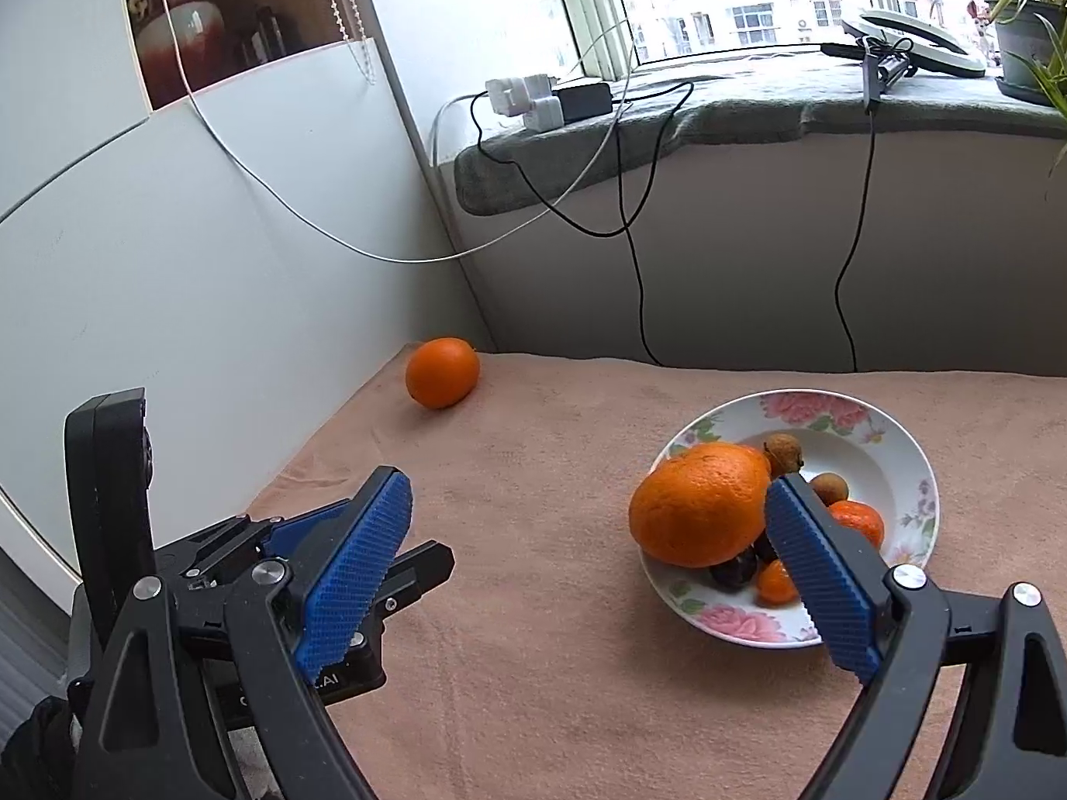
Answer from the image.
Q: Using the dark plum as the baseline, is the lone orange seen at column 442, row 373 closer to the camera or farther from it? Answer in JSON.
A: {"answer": "farther"}
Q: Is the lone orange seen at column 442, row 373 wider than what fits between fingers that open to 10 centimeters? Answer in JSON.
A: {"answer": false}
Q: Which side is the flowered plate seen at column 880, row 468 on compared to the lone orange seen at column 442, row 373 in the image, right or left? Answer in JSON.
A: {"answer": "right"}
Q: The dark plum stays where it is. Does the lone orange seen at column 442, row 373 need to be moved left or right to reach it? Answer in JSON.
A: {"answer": "right"}
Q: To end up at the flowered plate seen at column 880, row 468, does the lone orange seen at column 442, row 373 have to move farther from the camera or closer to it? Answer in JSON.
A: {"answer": "closer"}
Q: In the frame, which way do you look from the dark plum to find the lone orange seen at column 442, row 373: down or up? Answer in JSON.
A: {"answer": "up"}
